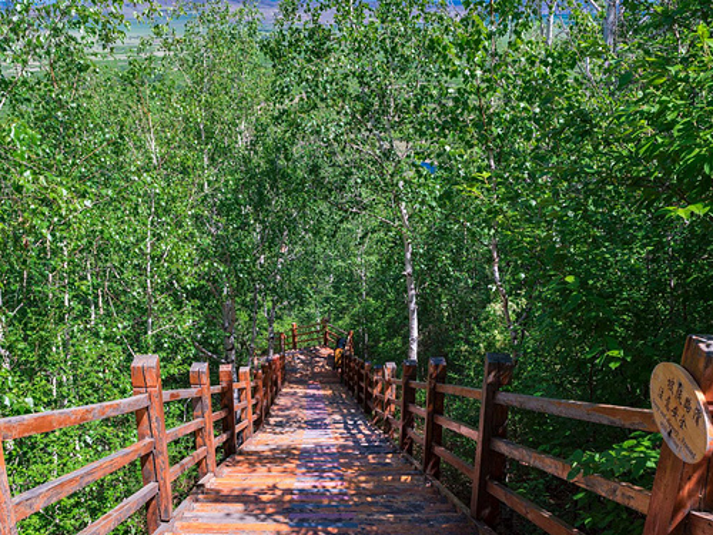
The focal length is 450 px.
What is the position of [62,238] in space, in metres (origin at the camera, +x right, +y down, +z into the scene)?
(-4.98, -0.48, 7.19)

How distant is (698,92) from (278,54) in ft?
36.1

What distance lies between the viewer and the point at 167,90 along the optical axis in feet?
42.5

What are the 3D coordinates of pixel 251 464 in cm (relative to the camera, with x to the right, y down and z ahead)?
(-136, 250, 564)

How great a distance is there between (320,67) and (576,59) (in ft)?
23.5

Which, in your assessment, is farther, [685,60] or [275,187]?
[275,187]

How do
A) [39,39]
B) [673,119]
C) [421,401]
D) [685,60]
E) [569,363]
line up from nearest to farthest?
[673,119], [685,60], [569,363], [39,39], [421,401]

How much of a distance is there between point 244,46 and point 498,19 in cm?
1215

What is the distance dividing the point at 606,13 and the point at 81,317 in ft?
40.2

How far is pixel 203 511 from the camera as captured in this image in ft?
12.6

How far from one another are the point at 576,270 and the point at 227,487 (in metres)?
3.91

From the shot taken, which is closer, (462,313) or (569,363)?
(569,363)

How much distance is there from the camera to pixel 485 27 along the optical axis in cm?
650

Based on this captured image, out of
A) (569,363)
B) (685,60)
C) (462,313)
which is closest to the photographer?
(685,60)

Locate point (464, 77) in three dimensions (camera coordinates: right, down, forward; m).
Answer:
(1.59, -2.89, 7.18)

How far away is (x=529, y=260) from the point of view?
176 inches

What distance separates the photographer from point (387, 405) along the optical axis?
8640mm

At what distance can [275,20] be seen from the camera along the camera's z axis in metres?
12.7

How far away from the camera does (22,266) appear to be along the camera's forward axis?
25.4 feet

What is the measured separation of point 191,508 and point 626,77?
4.85m

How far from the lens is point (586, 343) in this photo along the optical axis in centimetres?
400

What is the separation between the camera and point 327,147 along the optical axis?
13.0 metres

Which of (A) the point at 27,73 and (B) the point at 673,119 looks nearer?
(B) the point at 673,119
